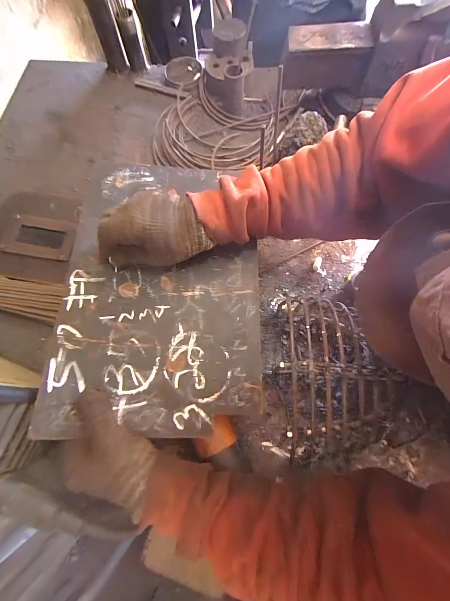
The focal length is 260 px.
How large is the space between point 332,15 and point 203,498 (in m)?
0.985

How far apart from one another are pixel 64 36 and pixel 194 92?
51.1 centimetres

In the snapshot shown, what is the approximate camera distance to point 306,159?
0.993ft

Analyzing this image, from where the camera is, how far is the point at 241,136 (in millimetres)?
574

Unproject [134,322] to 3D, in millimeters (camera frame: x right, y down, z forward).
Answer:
(-117, 28, 338)

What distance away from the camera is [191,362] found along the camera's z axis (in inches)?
12.91

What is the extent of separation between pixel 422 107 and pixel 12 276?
59.6 centimetres

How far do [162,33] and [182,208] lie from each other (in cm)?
106.0

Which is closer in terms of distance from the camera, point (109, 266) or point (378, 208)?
point (378, 208)

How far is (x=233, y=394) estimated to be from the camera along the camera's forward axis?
12.57 inches

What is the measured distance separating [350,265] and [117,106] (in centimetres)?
61.6

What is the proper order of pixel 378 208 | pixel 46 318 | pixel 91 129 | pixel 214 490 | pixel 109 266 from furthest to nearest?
1. pixel 91 129
2. pixel 46 318
3. pixel 109 266
4. pixel 378 208
5. pixel 214 490

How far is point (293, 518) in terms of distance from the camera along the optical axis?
0.252 m

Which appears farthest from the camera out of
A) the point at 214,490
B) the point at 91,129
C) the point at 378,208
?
the point at 91,129

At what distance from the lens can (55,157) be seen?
1.796 ft

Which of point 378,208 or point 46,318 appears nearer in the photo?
point 378,208

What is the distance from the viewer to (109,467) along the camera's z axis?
0.259 metres

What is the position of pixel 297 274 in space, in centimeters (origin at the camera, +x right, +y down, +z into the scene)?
(13.3, -4.8, 47.7)

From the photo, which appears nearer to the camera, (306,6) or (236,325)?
(236,325)

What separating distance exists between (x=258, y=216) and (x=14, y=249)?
17.36 inches

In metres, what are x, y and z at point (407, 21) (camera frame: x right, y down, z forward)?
(0.285, -0.435, 0.407)

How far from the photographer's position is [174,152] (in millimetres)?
541

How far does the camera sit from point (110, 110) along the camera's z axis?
1.946 feet
